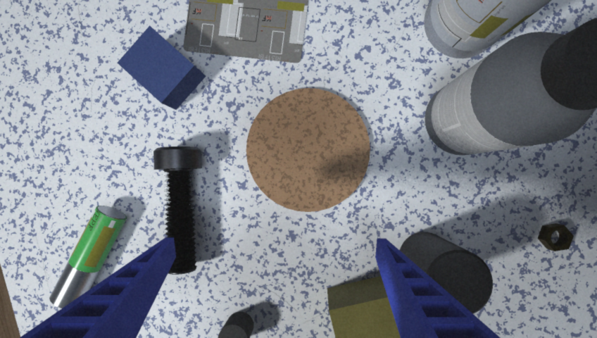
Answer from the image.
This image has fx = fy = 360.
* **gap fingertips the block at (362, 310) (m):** 0.077
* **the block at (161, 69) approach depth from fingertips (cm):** 9.6
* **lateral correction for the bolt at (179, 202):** left
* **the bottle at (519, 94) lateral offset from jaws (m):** right: 0.101
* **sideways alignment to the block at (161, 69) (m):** left: 0.079
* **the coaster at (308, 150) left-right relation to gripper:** right
